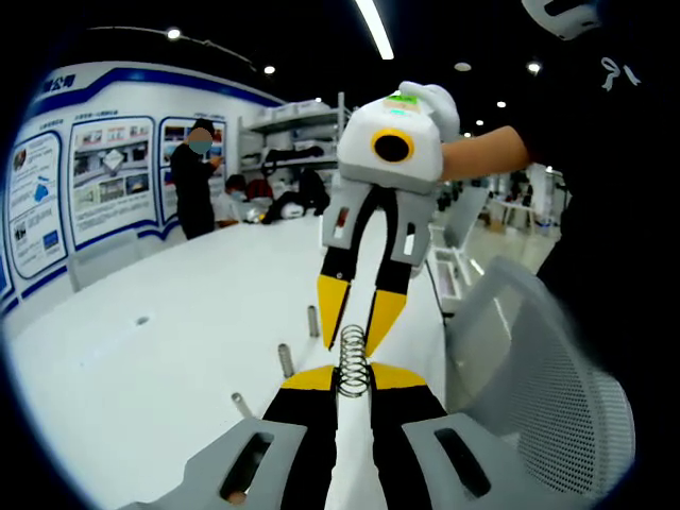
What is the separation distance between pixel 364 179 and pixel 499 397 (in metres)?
0.291

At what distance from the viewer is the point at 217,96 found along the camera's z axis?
1.860m

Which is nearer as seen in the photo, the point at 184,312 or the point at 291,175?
the point at 184,312

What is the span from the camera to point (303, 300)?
0.477 m

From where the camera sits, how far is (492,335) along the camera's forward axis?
10.19 inches

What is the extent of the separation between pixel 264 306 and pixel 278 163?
2.399 metres

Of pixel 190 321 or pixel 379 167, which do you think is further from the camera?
pixel 190 321

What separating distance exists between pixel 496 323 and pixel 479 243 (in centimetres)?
377.0

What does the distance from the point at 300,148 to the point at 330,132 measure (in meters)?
0.567

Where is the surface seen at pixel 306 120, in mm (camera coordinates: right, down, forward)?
(-479, -1713, 2356)

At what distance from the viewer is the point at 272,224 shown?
126.0 centimetres

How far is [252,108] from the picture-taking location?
2.495 meters

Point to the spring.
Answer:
(353, 361)

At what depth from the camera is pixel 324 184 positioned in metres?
2.416

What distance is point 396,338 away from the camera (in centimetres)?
35.7

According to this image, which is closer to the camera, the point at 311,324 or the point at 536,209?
the point at 311,324

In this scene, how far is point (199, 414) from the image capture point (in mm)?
190

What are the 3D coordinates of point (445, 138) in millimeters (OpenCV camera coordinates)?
(74, -90, 137)
